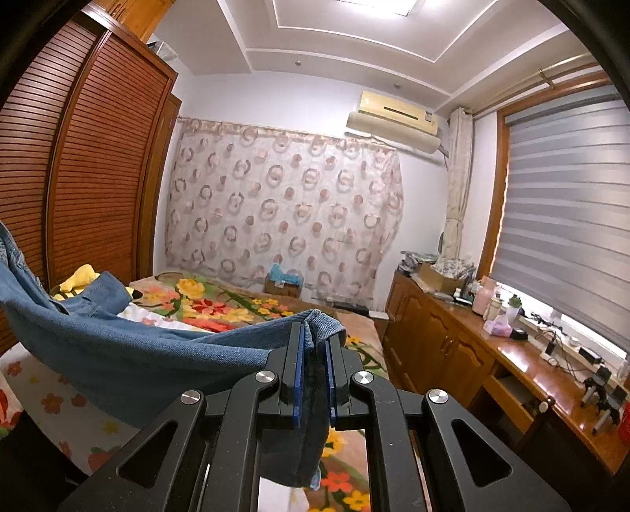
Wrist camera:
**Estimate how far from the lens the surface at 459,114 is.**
around 1.89 meters

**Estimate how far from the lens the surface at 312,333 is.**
around 0.11 meters

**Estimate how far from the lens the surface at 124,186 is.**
around 1.06 meters

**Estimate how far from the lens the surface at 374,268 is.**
around 2.39 meters

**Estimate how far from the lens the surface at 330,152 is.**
around 2.21 meters

